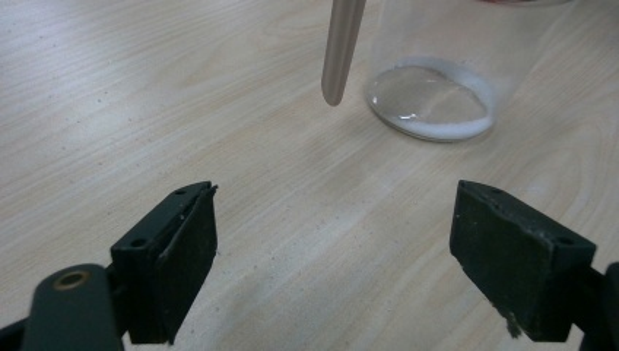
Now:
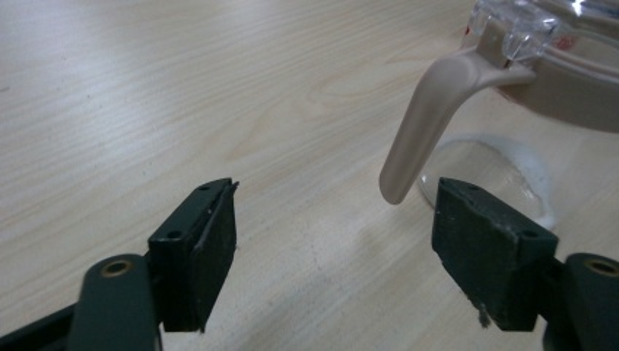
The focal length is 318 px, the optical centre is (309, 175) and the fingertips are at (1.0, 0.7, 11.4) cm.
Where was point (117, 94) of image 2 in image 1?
[71, 34]
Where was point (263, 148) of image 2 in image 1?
[218, 75]
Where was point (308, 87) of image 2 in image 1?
[264, 22]
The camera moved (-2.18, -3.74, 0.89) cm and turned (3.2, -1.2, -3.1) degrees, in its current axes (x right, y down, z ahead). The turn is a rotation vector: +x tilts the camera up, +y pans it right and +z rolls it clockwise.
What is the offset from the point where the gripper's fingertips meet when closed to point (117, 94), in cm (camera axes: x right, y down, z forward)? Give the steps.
Match in image 1: (71, 34)
Lens distortion: small
Corrected for the turn = (71, 34) rotated by (-3.2, 1.2, 3.1) degrees = (94, 45)
Shift in y = 45 − 94 = -49 px
Pixels from centre = 45 − 175 = -130 px
Depth = (focal length × move down − pixels from centre × move ahead) / shift = (318 × (-3.74) − (-130) × 0.89) / (-49) = (-1189.32 − (-115.7)) / (-49) = -1073.62 / (-49) = 21.9 cm
Right of the camera = (x − centre x) × depth / focal length = (117 − 309) × 21.9 / 318 = -13.2 cm
Down from the camera = (y − centre y) × depth / focal length = (94 − 175) × 21.9 / 318 = -5.6 cm
Offset = (right, down, depth) − fingertips = (-13.2, -5.6, 21.9) − (1.0, 0.7, 11.4) = (-14.2, -6.3, 10.5) cm
Is that point where the fingertips would close? no
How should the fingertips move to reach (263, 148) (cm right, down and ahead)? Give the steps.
Match in image 1: (218, 75)
Lens distortion: small
Corrected for the turn = (218, 75) rotated by (-3.2, 1.2, 3.1) degrees = (231, 90)
Shift in y = 90 − 148 = -58 px
Pixels from centre = 90 − 175 = -85 px
Depth = (focal length × move down − pixels from centre × move ahead) / shift = (318 × (-3.74) − (-85) × 0.89) / (-58) = (-1189.32 − (-75.65)) / (-58) = -1113.67 / (-58) = 19.2 cm
Right of the camera = (x − centre x) × depth / focal length = (263 − 309) × 19.2 / 318 = -2.8 cm
Down from the camera = (y − centre y) × depth / focal length = (148 − 175) × 19.2 / 318 = -1.6 cm
Offset = (right, down, depth) − fingertips = (-2.8, -1.6, 19.2) − (1.0, 0.7, 11.4) = (-3.8, -2.3, 7.8) cm
Is that point where the fingertips would close? no
